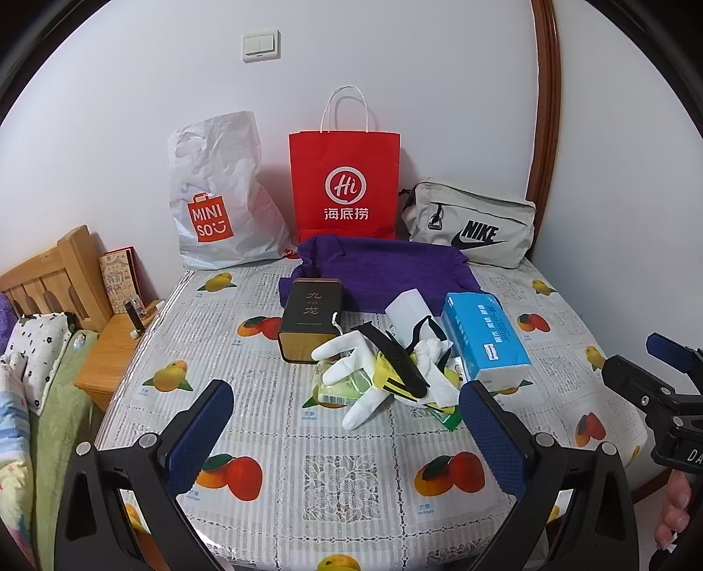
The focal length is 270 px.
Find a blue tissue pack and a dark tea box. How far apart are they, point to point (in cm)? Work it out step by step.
Blue tissue pack: at (484, 336), depth ≈ 33.0 cm
Dark tea box: at (309, 317), depth ≈ 34.9 cm
Offset across the image ≈ 23.5 cm
Depth offset = 34.9 - 33.0 = 1.9 cm
Distance = √(offset across the image² + depth offset²) = √(23.5² + 1.9²) = 23.6 cm
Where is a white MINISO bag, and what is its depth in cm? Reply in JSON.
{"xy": [215, 197], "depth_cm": 43.0}
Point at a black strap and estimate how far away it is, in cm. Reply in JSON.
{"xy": [395, 360], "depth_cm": 29.4}
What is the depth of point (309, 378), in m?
0.35
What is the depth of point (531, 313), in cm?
45.3
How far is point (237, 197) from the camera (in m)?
0.44
